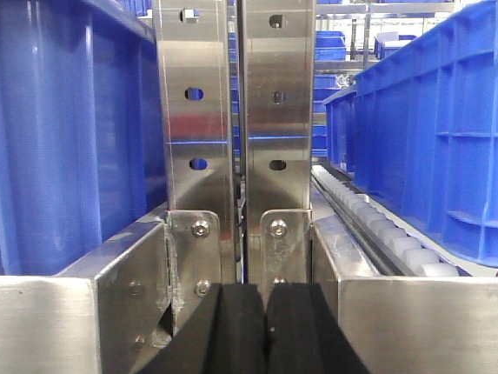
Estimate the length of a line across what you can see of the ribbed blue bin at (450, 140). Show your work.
Actual size ≈ 15.0 cm
Edge pixels: (450, 17), (450, 250)
Size in pixels = 250 - 17 = 233 px
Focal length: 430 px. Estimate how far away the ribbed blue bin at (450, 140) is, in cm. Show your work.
Depth = focal length * actual size / size in pixels = 430 * 15.0 / 233 = 27.7 cm
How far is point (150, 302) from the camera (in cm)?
29.4
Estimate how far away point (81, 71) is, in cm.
26.1
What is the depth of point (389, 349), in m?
0.203
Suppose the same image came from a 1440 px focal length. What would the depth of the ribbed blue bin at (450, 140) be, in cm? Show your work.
Depth = focal length * actual size / size in pixels = 1440 * 15.0 / 233 = 92.7 cm
